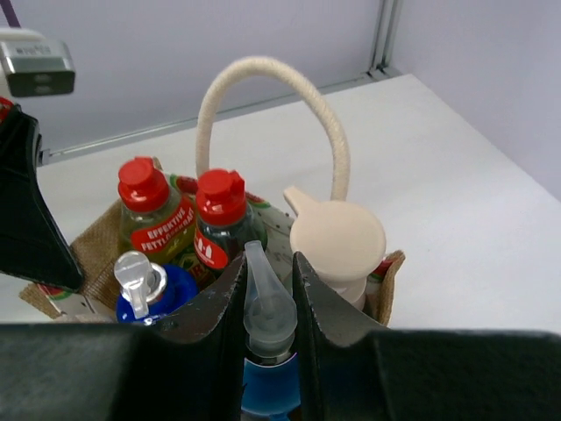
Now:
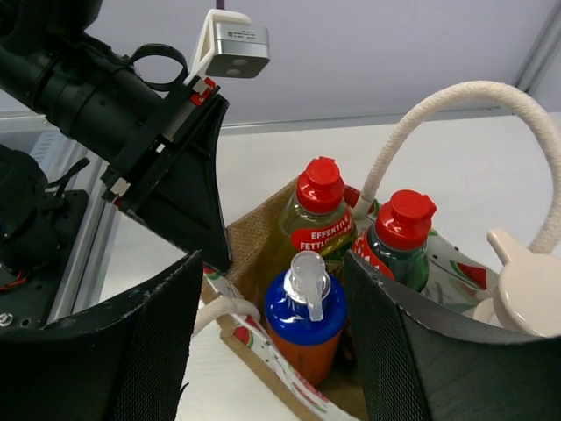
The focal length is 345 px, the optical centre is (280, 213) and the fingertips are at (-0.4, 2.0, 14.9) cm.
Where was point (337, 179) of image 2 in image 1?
[151, 175]
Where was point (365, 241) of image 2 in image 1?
[197, 227]
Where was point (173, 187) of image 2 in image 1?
out of view
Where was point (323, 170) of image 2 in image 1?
[135, 171]
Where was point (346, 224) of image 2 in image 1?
[185, 215]
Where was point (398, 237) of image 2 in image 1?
[217, 215]
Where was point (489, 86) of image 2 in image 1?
[254, 61]
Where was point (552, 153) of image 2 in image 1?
[319, 112]
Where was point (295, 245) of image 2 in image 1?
[138, 247]
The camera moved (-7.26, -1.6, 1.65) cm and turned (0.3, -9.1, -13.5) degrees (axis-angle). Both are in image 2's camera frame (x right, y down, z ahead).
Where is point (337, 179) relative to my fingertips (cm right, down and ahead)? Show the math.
In image 1: (151, 175)
Lens distortion: small
Without the rotation = (151, 175) rotated by (-0.3, 9.1, 13.5) degrees = (221, 157)
Shift in x = 221 − 337 = -116 px
Pixels from centre = 221 − 280 = -59 px
Depth = (focal length × move right − pixels from centre × move ahead) / shift = (345 × (-7.26) − (-59) × 1.65) / (-116) = (-2504.7 − (-97.35)) / (-116) = -2407.35 / (-116) = 20.8 cm
Right of the camera = (x − centre x) × depth / focal length = (337 − 280) × 20.8 / 345 = 3.4 cm
Down from the camera = (y − centre y) × depth / focal length = (179 − 213) × 20.8 / 345 = -2.0 cm
From the fingertips = (right, down, depth) − fingertips = (3.4, -2.0, 20.8) − (-0.4, 2.0, 14.9) = (3.8, -4.0, 5.9) cm
Would closing now pinch that exact spot? no
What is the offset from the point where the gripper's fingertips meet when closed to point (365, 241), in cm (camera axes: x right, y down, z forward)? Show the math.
In image 1: (197, 227)
Lens distortion: small
Without the rotation = (197, 227) rotated by (-0.3, 9.1, 13.5) degrees = (252, 215)
Shift in x = 252 − 365 = -113 px
Pixels from centre = 252 − 280 = -28 px
Depth = (focal length × move right − pixels from centre × move ahead) / shift = (345 × (-7.26) − (-28) × 1.65) / (-113) = (-2504.7 − (-46.2)) / (-113) = -2458.5 / (-113) = 21.8 cm
Right of the camera = (x − centre x) × depth / focal length = (365 − 280) × 21.8 / 345 = 5.4 cm
Down from the camera = (y − centre y) × depth / focal length = (241 − 213) × 21.8 / 345 = 1.8 cm
From the fingertips = (right, down, depth) − fingertips = (5.4, 1.8, 21.8) − (-0.4, 2.0, 14.9) = (5.8, -0.2, 6.9) cm
Would closing now pinch that exact spot? no
